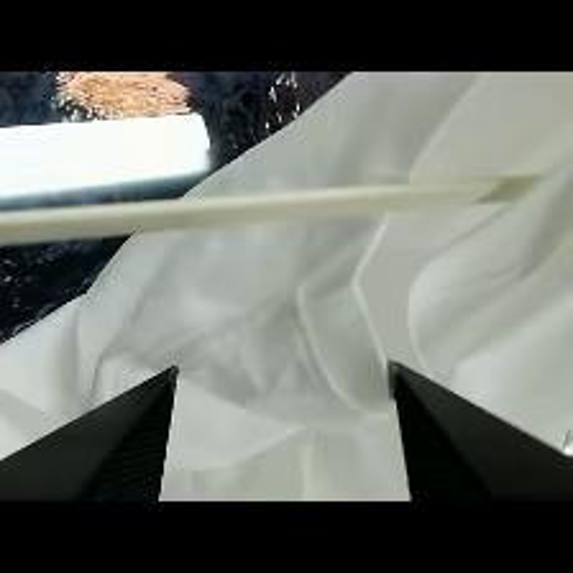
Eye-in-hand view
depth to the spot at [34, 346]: 12.1 inches
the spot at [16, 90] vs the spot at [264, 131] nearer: the spot at [16, 90]
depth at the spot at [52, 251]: 12.6 inches
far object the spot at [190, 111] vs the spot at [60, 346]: the spot at [190, 111]
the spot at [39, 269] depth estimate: 12.4 inches
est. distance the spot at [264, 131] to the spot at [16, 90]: 5.8 inches
